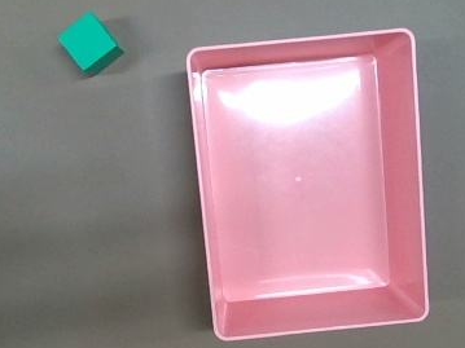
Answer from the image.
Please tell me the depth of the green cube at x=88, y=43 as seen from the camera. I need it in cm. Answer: Estimated at 57.0 cm.
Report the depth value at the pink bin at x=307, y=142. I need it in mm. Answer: 630 mm, roughly.
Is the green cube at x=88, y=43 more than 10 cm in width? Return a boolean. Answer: False
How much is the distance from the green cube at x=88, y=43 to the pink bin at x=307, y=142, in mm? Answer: Approximately 287 mm.
